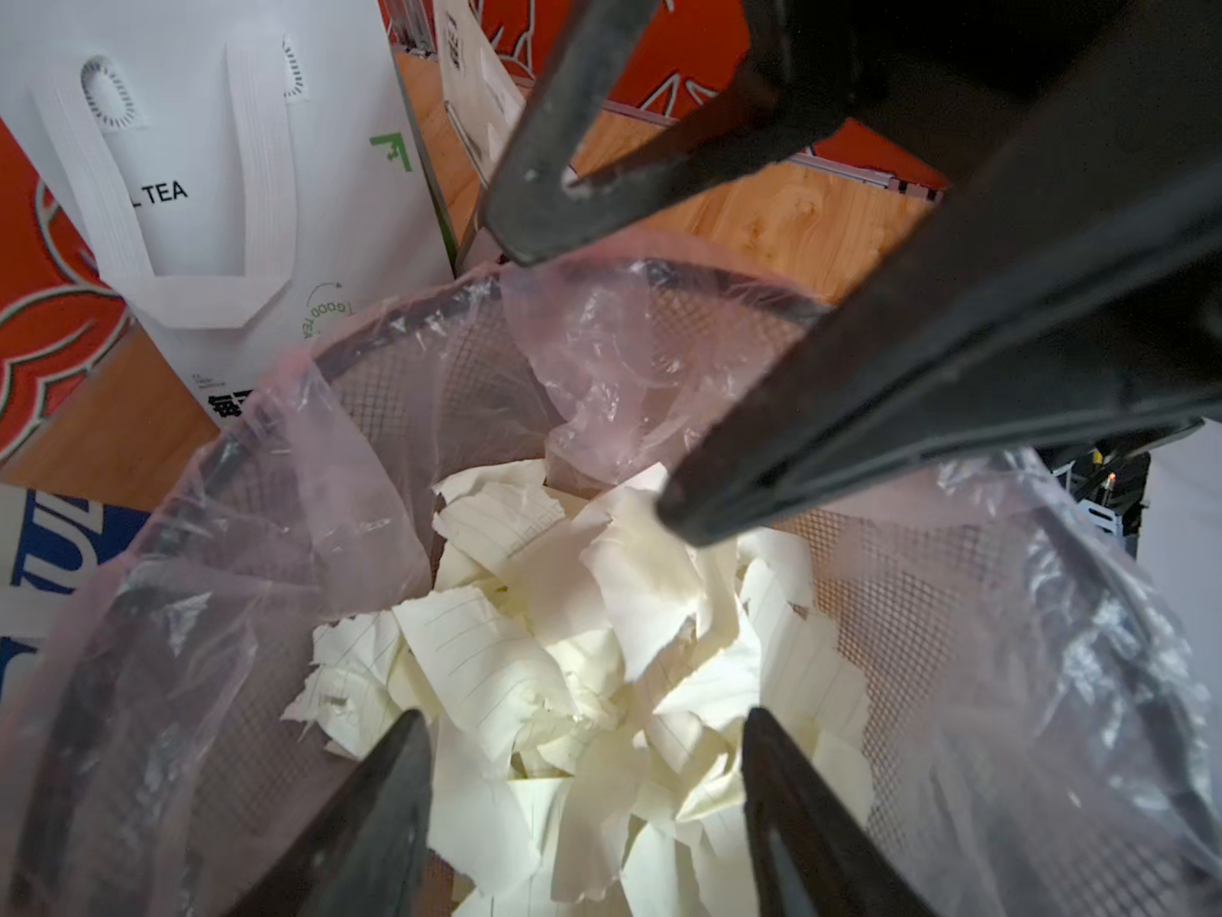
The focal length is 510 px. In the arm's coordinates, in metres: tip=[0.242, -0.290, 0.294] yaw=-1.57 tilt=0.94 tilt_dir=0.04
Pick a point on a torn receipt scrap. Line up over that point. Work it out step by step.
Torn receipt scrap: pixel (594, 644)
Where the gripper would land: (600, 729)
Gap right in the picture ~ -0.002 m
Gap up in the picture ~ 0.028 m
Picture right, in the arm's axes = (cos(yaw), sin(yaw)) = (cos(-1.57), sin(-1.57)) = (0.001, -1.000)
Picture up, in the arm's axes = (-sin(yaw), cos(yaw)) = (1.000, 0.001)
Move = gap right * picture right + gap up * picture up = -0.002 * (0.001, -1.000) + 0.028 * (1.000, 0.001) = (0.028, 0.002) m
New position = tip + move = (0.242, -0.290) + (0.028, 0.002) = (0.270, -0.288) m
Distance to move = sqrt(0.028**2 + 0.002**2) = 0.028 m
Lined up already (within 0.02 m)? 0.028 >= 0.02, so no
